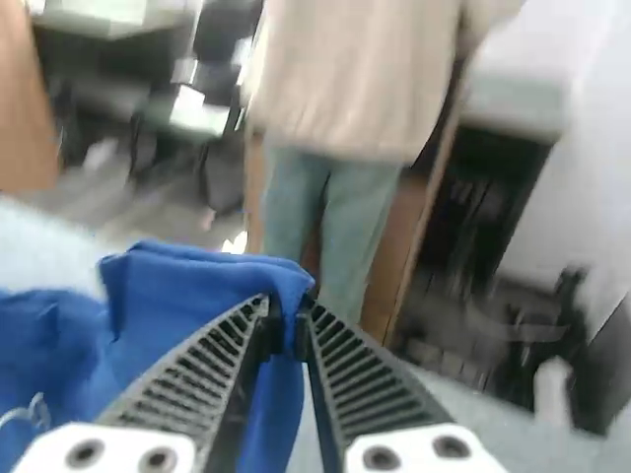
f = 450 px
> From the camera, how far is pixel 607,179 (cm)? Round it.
143
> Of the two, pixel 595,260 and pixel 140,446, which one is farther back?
pixel 595,260
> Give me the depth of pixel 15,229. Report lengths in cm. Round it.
65
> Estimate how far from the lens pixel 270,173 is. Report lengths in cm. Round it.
106
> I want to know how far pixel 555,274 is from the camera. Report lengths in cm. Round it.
169
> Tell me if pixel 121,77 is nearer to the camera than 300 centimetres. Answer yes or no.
Yes
